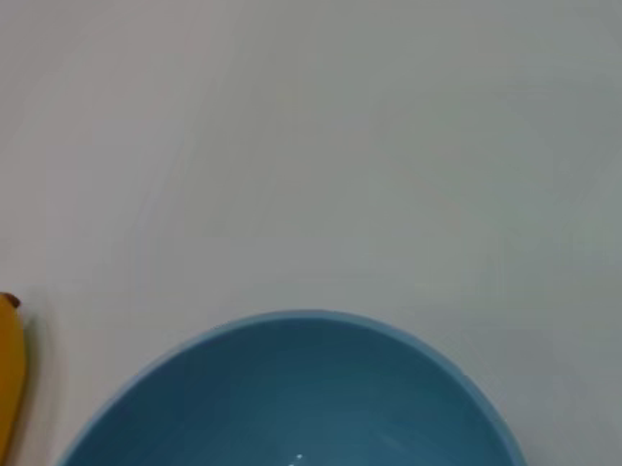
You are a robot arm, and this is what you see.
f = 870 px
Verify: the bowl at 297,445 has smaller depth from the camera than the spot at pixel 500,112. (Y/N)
Y
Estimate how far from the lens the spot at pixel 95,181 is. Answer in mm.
428 millimetres
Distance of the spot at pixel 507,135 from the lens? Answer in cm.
36.2 centimetres
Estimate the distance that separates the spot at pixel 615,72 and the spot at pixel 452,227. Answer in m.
0.098 metres
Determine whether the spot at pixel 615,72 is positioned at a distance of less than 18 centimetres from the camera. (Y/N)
N
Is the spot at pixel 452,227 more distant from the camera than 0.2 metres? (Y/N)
Y
